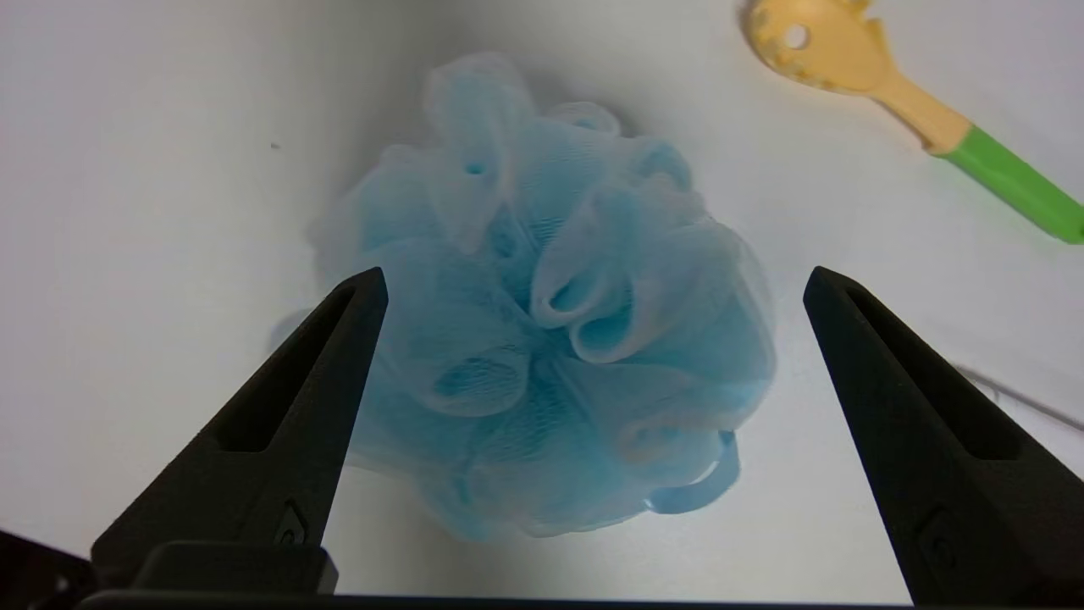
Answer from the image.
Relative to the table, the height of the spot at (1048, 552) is 0.176 m.
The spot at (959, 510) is 0.166 m above the table.
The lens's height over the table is 0.227 m.
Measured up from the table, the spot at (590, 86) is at 0.000 m.
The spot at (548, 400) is 0.108 m above the table.
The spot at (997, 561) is 0.173 m above the table.
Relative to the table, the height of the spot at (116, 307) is 0.000 m.
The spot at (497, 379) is 0.111 m above the table.
